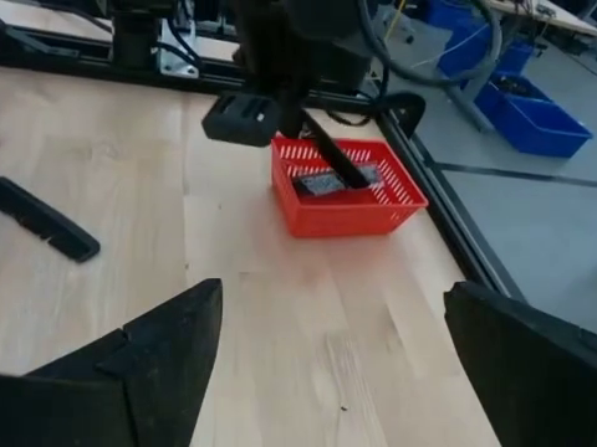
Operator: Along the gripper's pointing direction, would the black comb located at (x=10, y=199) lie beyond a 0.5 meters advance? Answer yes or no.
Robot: No.
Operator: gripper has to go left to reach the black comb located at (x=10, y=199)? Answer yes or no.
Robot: Yes.
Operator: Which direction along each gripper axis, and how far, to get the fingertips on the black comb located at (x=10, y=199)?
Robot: Left 0.258 meters / down 0.045 meters / forward 0.238 meters.
